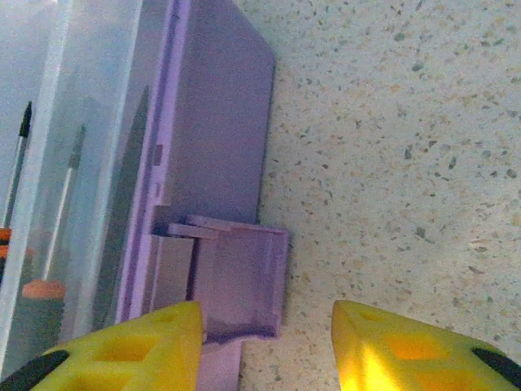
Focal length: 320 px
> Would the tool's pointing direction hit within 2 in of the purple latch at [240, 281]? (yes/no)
Yes
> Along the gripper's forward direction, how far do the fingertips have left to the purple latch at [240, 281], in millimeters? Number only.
30
